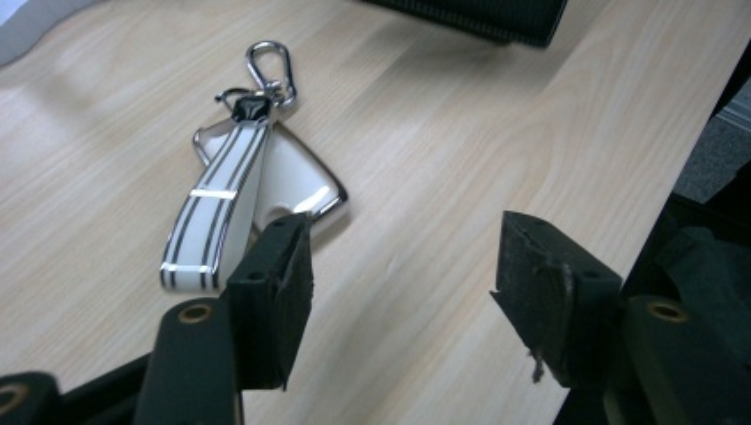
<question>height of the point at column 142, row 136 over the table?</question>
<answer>~0.000 m.</answer>
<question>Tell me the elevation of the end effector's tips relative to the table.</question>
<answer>~0.043 m.</answer>
